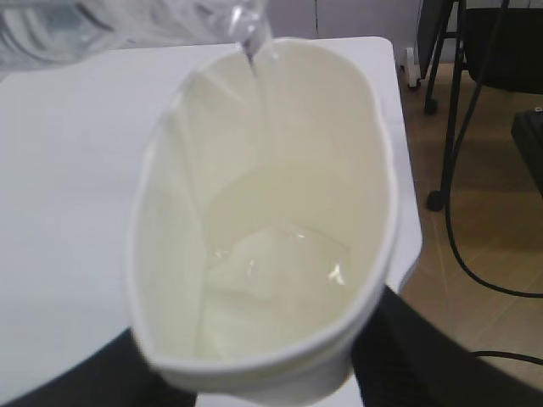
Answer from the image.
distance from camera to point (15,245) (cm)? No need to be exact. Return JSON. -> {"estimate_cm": 38}
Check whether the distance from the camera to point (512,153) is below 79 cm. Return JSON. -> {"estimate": false}
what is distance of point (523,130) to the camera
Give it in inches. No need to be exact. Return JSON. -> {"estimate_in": 11}
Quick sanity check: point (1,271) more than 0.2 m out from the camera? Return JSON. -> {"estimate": true}
